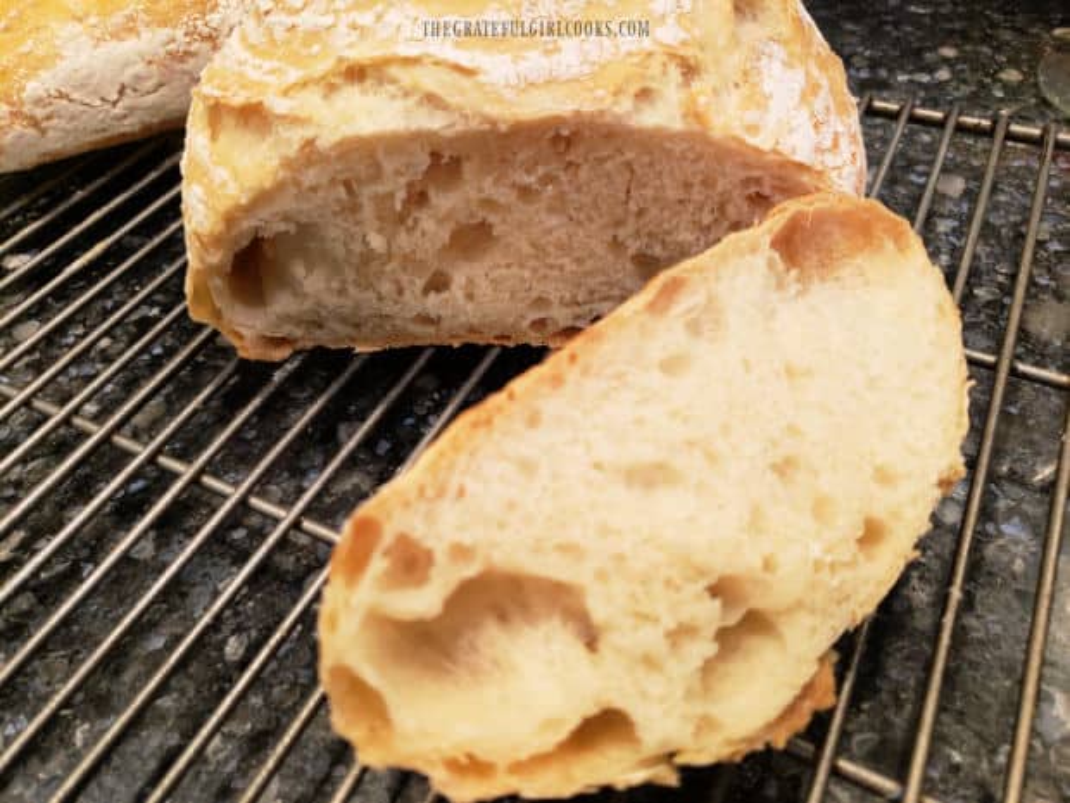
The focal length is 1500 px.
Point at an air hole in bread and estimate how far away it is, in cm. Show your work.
Position in the image: (480, 646)
Edge pixels: (368, 672), (591, 622)
Span in pixels = √((591 - 368)² + (672 - 622)²) = 229 px
Physical span ≈ 3.9 cm
Distance = focal length · physical span / span in pixels = 1500 · 3.9 / 229 = 25.5 cm
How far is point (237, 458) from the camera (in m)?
0.348
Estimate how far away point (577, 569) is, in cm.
25.3
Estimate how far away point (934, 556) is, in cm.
31.2
